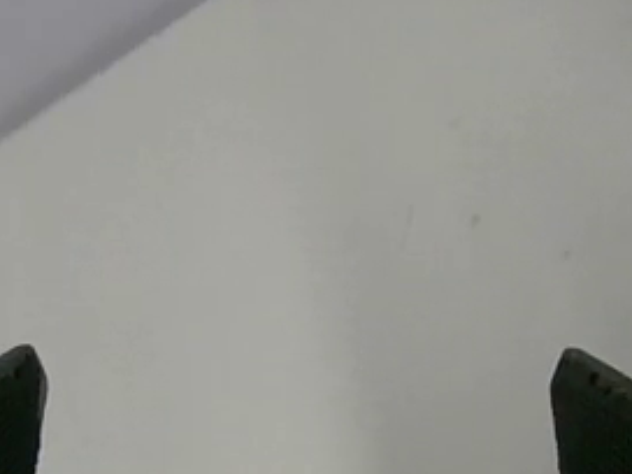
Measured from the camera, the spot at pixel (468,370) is 42.4 centimetres away.
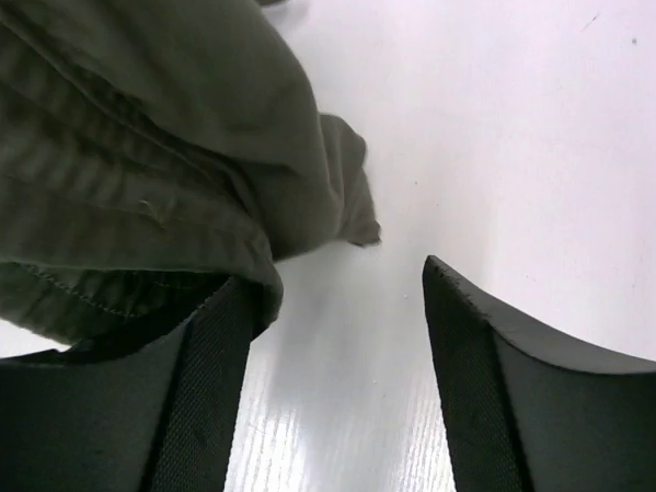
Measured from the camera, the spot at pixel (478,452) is 9.2 centimetres away.
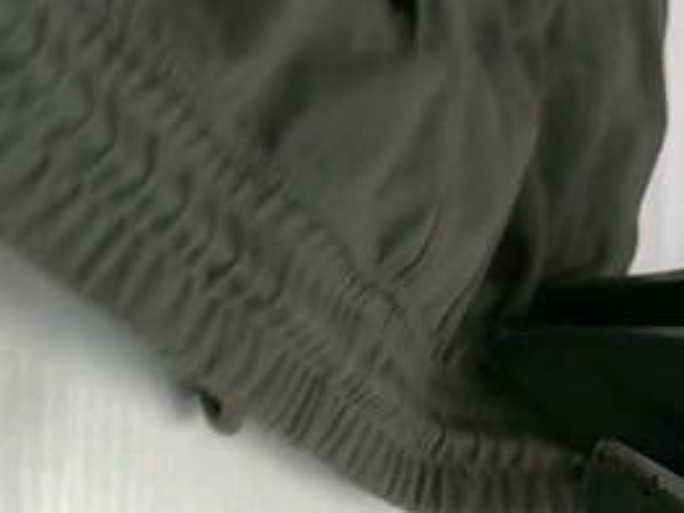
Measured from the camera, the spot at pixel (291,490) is 26.8 centimetres away.
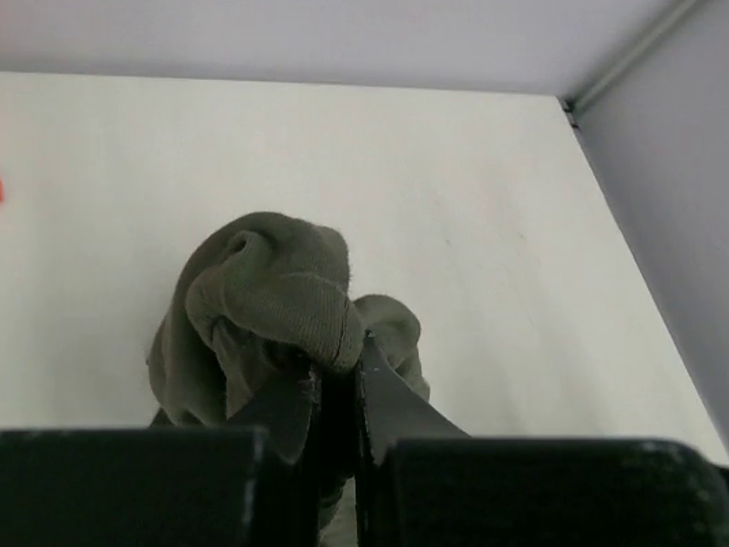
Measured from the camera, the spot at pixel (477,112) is 74.8 centimetres away.
